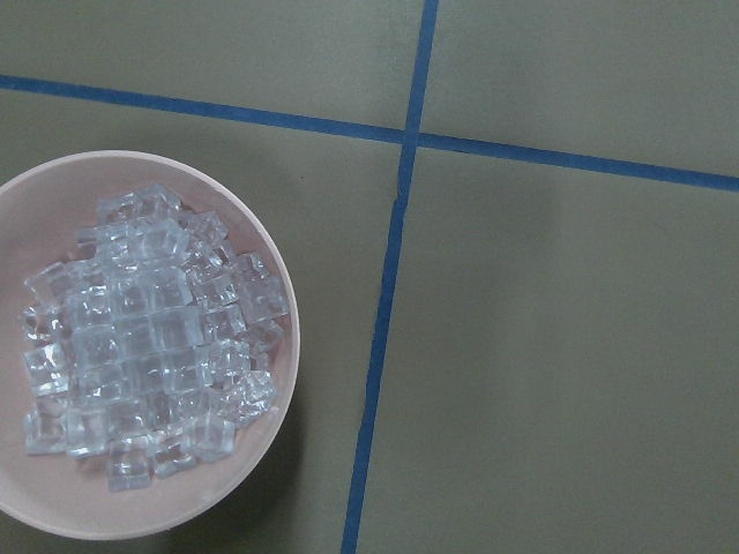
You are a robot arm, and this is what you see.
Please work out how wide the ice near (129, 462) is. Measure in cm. about 2.4 cm
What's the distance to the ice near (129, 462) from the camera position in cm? about 31.6 cm
